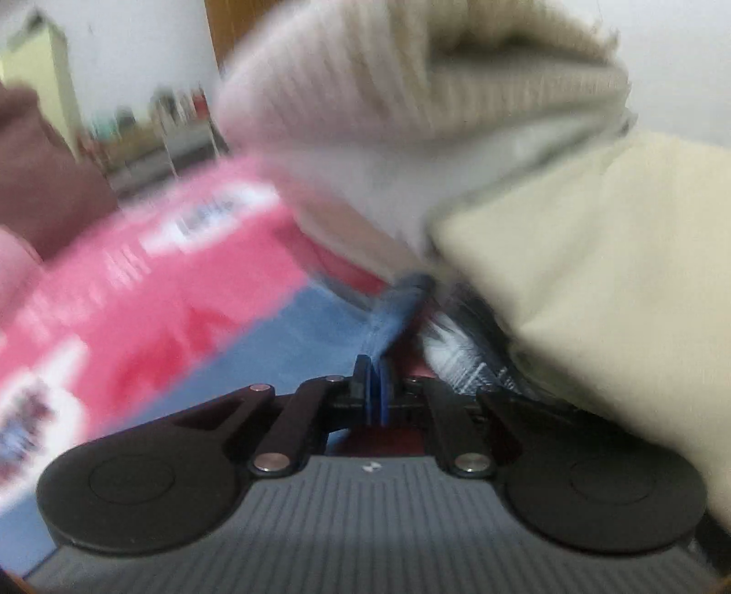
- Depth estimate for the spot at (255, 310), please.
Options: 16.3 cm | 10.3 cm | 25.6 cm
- 25.6 cm
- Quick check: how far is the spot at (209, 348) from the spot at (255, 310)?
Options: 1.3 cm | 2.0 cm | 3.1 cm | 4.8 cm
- 4.8 cm
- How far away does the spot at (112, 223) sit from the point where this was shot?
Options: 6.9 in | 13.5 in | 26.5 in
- 26.5 in
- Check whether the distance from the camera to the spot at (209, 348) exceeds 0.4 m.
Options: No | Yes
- No
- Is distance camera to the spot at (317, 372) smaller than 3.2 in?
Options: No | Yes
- No
